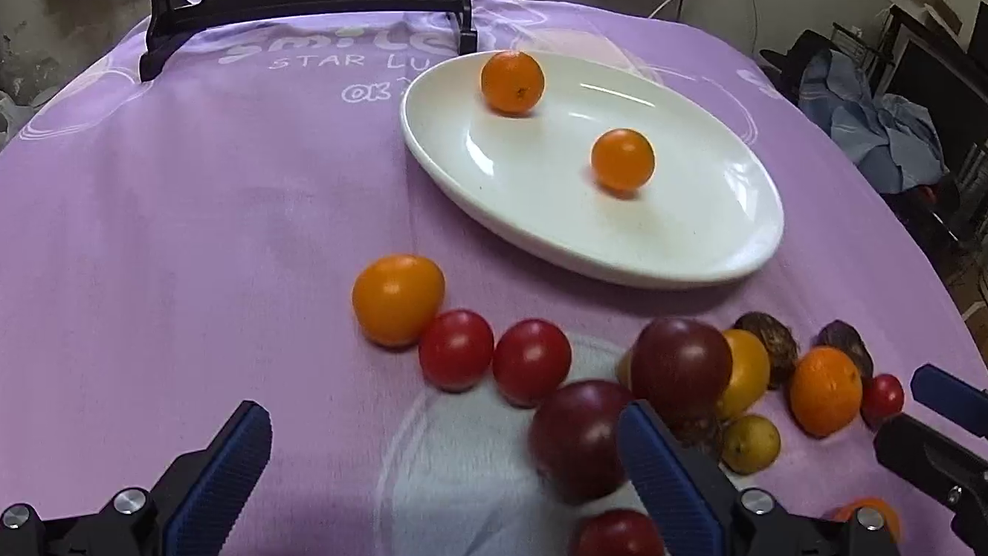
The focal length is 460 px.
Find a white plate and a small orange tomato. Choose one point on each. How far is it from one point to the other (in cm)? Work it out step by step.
White plate: pixel (708, 218), depth ≈ 25.8 cm
Small orange tomato: pixel (398, 295), depth ≈ 17.4 cm
Gap across the image ≈ 19.4 cm
Depth gap = 25.8 - 17.4 = 8.4 cm
Straight-line distance = √(gap across the image² + depth gap²) = √(19.4² + 8.4²) = 21.1 cm
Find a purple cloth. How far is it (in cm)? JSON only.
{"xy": [154, 262], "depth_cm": 20.8}
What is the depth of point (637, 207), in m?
0.258
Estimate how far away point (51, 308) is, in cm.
18.0
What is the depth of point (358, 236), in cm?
23.0
